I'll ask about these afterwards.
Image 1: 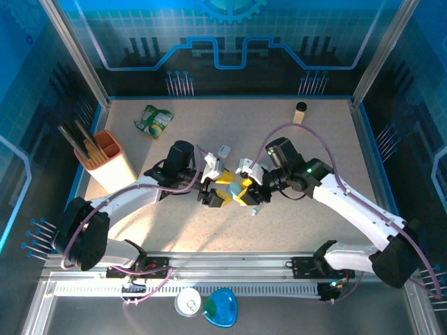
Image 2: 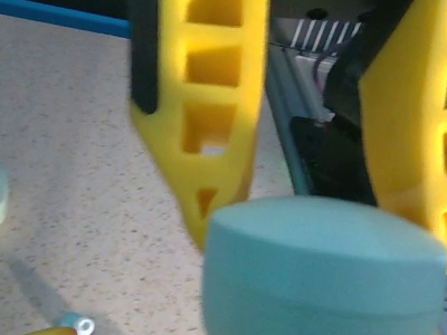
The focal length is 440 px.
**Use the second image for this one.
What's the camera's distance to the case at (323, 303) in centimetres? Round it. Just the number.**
5

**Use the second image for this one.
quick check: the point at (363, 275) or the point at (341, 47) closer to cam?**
point at (363, 275)

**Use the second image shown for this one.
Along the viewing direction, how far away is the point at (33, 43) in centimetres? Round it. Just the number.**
53

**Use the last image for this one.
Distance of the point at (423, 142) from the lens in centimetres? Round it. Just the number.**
8

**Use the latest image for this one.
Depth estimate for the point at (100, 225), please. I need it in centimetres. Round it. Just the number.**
35

